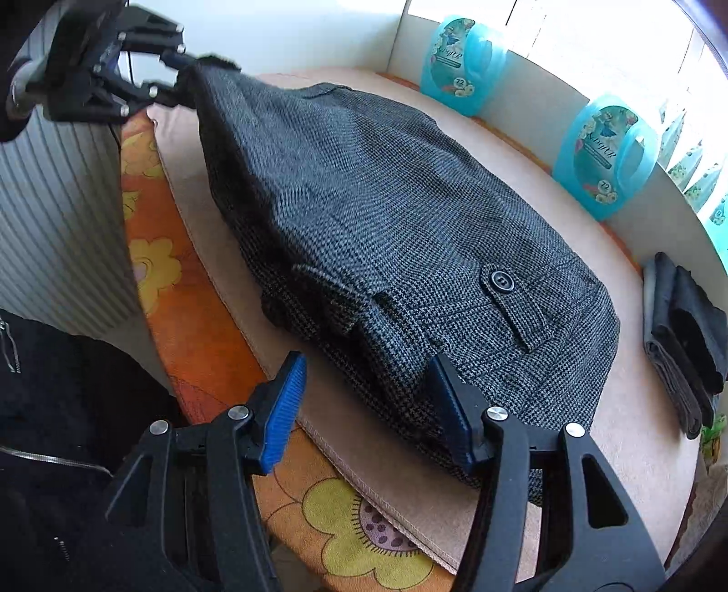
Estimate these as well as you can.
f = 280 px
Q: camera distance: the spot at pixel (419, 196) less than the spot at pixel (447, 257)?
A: Nope.
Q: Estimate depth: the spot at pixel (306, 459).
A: Around 11.8 centimeters.
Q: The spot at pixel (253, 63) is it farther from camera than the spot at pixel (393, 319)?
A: Yep.
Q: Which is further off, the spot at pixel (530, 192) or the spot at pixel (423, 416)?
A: The spot at pixel (530, 192).
